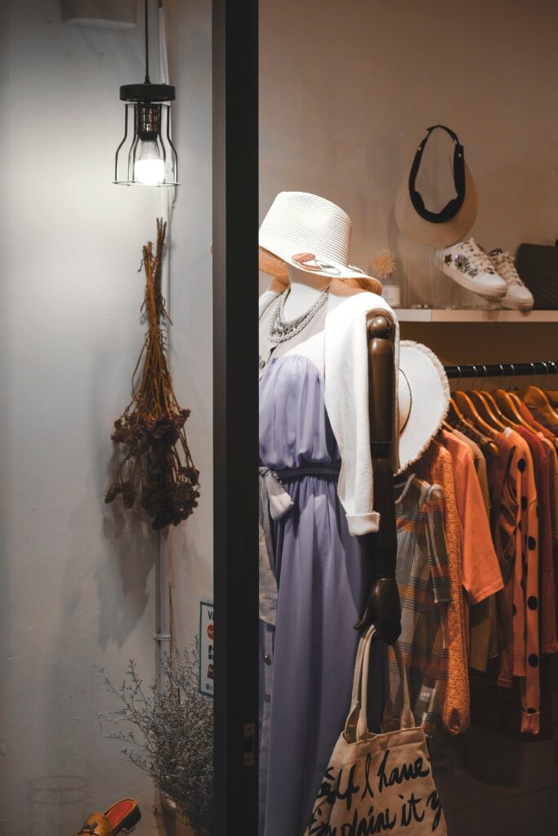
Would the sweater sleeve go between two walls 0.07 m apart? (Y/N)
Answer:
N
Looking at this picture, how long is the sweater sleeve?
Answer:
0.52 m
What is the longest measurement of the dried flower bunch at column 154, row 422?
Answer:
0.48 m
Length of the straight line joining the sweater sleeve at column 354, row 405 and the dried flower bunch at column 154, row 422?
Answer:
0.86 m
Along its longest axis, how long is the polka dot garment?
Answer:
0.80 m
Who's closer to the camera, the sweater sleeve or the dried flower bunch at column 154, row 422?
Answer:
The dried flower bunch
